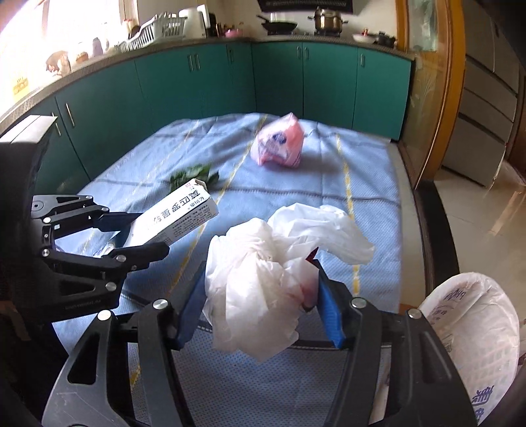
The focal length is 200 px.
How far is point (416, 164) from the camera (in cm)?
94.0
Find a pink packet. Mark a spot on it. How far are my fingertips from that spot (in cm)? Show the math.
Where the fingertips would meet: pixel (262, 268), depth: about 12.9 cm
Pink packet: pixel (278, 143), depth: about 24.5 cm
Forward = object depth - fingertip depth = 24.5 - 12.9 = 11.6 cm
Right of the fingertips: about 2.2 cm
Down from the fingertips: about -12.5 cm
Distance = sqrt(forward^2 + right^2 + down^2) = sqrt(11.6^2 + 2.2^2 + (-12.5)^2) = 17.2 cm
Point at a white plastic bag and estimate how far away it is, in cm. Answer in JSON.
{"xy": [260, 276], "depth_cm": 8.8}
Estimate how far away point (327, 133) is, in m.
0.34
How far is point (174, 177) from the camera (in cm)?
26.0
